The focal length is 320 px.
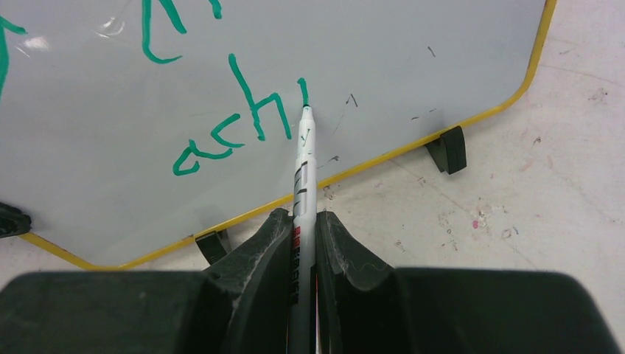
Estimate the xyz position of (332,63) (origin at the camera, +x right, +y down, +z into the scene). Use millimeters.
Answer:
(10, -51, 144)

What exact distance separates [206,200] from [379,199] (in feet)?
0.373

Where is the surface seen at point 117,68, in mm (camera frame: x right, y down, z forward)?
(-76, -43, 125)

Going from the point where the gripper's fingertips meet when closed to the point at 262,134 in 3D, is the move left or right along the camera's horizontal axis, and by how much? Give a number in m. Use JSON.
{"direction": "left", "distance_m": 0.021}

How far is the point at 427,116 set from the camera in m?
0.179

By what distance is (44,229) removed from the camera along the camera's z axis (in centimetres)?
16.8

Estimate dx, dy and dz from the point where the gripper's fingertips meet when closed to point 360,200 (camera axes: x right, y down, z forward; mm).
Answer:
(38, -2, 72)

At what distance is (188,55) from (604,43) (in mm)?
286

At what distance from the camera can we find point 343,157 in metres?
0.191

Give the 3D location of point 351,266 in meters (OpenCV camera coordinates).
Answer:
(0.010, 0.022, 0.079)

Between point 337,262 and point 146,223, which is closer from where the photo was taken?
point 337,262

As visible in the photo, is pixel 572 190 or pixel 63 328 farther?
pixel 572 190

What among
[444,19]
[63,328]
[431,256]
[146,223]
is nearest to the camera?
[63,328]

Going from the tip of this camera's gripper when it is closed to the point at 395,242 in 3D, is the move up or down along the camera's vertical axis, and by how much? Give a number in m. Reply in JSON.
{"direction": "down", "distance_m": 0.025}

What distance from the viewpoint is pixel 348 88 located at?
0.512ft

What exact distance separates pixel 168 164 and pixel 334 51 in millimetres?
99

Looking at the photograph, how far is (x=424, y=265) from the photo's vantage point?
20.8 cm

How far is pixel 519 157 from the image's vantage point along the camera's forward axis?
0.716ft

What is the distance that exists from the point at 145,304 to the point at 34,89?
0.136m

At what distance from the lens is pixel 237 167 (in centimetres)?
17.7

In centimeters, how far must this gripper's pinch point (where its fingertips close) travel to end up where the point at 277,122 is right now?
4.9

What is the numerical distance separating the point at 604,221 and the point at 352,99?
0.187 m

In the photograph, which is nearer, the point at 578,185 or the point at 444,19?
the point at 444,19

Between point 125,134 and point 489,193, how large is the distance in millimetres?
219

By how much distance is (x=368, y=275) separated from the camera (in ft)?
0.240

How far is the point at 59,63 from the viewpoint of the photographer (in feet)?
0.386

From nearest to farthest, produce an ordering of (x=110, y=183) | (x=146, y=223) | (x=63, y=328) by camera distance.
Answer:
(x=63, y=328) → (x=110, y=183) → (x=146, y=223)
